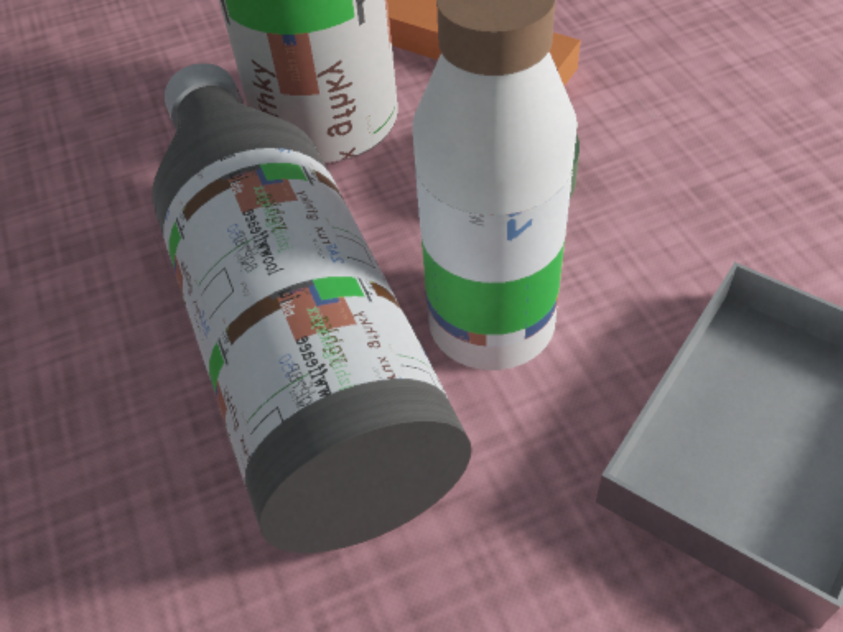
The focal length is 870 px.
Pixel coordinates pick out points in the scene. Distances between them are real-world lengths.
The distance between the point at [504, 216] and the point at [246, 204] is 8.6 cm.
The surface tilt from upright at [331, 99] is 0 degrees.
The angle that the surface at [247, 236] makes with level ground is 11 degrees.
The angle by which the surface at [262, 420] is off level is 41 degrees.
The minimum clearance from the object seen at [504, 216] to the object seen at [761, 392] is 4.4 cm.
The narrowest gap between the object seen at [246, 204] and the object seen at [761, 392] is 4.1 cm.
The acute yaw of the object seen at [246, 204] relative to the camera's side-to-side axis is 67 degrees.
